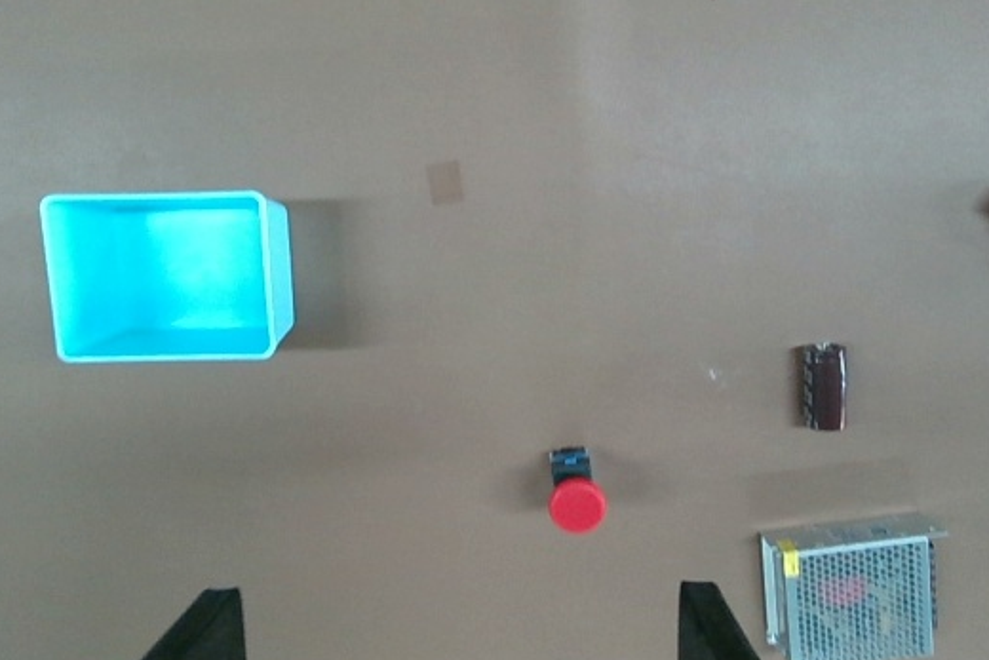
Tell me which way, left or right, the TCP should go for the red button @ (x=579, y=501).
Compared with the jaws, the red button @ (x=579, y=501) is off to the right.
Along the approach vector, what's the offset from the TCP to the red button @ (x=579, y=501)?
The gripper's remaining advance to be level with the red button @ (x=579, y=501) is 32.7 centimeters.
